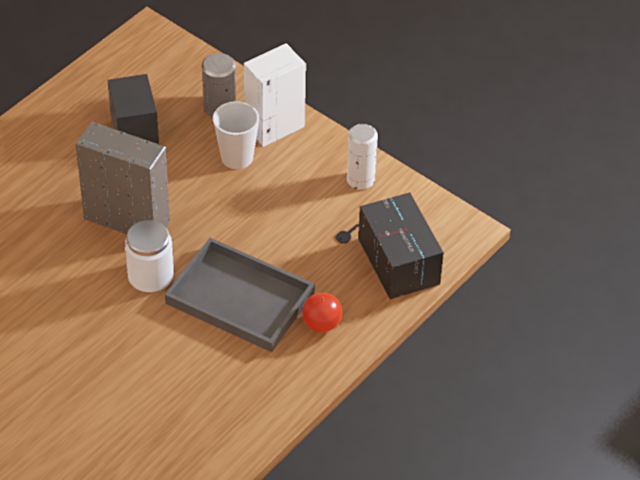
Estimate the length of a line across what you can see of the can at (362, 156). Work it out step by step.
True span ≈ 5.1 cm
Opposite edges: (348, 156), (375, 157)
Span in the image = √((375 − 348)² + (157 − 156)²) = 27 px
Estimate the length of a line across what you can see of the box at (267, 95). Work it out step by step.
True span ≈ 11.6 cm
Opposite edges: (244, 95), (304, 95)
Span in the image = 304 − 244 = 60 px
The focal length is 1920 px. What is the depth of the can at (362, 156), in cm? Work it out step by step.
Distance = focal length × true span ÷ span in the image = 1920 × 5.1 ÷ 27 = 362.7 cm
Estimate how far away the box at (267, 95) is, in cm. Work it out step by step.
Distance = focal length × true span ÷ span in the image = 1920 × 11.6 ÷ 60 = 371.2 cm
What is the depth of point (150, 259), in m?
3.45
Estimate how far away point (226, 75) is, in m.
3.73
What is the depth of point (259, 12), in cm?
537.1
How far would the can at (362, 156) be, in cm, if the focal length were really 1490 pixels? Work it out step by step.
Distance = focal length × true span ÷ span in the image = 1490 × 5.1 ÷ 27 = 281.4 cm
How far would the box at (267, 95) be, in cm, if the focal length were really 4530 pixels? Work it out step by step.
Distance = focal length × true span ÷ span in the image = 4530 × 11.6 ÷ 60 = 875.8 cm
